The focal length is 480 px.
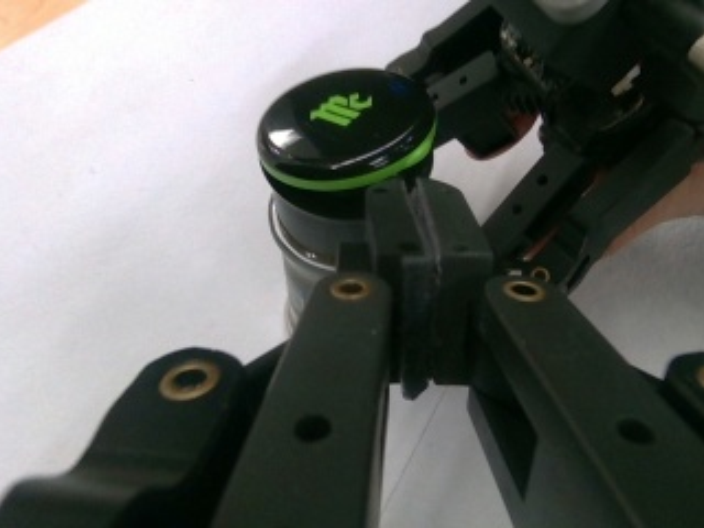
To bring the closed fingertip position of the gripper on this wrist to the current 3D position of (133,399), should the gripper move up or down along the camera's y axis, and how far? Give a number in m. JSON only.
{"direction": "down", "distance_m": 0.021}

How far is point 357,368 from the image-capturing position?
6.2cm

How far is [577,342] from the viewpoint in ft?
0.22

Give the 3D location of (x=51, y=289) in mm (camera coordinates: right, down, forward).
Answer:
(-124, 10, 205)

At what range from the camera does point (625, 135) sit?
11.6 cm

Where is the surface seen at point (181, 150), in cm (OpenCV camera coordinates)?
(-8.5, -5.7, 24.4)

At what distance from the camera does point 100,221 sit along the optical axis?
0.727ft

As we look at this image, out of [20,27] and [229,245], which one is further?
[20,27]

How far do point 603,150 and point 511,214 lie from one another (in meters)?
0.03

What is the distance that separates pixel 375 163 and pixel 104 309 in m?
0.15

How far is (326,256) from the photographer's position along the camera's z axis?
0.13 meters

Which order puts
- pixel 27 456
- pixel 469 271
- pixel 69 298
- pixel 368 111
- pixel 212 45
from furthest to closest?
pixel 212 45 → pixel 69 298 → pixel 27 456 → pixel 368 111 → pixel 469 271

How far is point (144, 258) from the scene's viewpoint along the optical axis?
21.3 cm

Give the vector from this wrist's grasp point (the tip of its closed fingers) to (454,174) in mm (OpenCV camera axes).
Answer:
(43, -42, 138)

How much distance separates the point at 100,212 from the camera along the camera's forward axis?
22.4cm

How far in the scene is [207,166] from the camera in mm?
240

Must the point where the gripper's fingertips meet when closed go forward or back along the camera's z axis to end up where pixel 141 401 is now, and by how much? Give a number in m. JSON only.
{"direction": "back", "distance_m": 0.047}

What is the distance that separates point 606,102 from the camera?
115mm

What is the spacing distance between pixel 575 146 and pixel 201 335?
0.15 m

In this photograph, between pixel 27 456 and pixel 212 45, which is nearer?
pixel 27 456

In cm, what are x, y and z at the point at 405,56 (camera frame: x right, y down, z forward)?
(1.8, -6.9, 15.8)

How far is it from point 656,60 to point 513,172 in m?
0.14

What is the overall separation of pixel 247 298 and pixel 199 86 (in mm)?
133

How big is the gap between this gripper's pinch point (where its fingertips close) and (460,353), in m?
0.03

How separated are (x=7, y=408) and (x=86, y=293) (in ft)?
0.16

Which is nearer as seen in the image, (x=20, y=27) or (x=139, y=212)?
(x=139, y=212)

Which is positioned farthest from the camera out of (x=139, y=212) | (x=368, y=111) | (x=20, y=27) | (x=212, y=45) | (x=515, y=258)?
(x=20, y=27)
